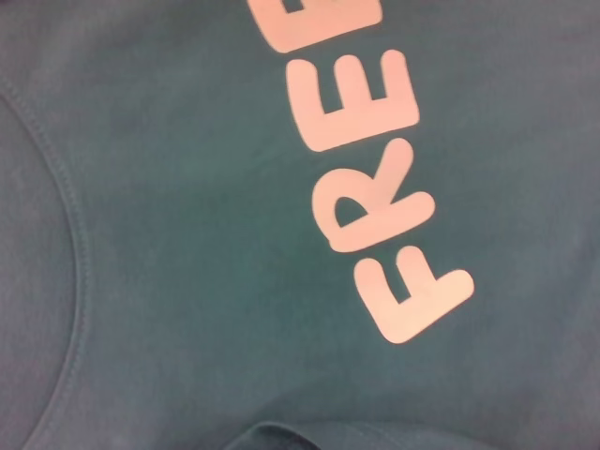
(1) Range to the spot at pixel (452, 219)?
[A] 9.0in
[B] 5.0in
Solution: A
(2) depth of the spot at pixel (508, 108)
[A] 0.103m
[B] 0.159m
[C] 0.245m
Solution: C
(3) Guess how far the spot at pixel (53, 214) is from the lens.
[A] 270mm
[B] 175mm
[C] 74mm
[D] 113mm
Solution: B
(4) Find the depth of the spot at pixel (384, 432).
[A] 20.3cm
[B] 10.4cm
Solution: A
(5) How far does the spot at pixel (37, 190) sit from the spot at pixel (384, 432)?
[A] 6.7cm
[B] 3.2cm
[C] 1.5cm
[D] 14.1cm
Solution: D
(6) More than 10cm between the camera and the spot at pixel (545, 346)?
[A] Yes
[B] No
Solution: A
